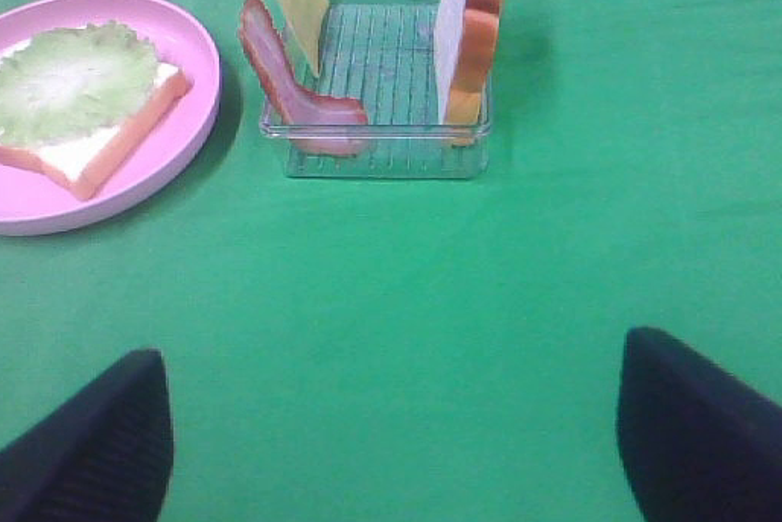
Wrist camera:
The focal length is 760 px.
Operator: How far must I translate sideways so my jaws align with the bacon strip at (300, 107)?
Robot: 4.6 cm left
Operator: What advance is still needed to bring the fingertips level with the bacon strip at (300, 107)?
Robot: 36.0 cm
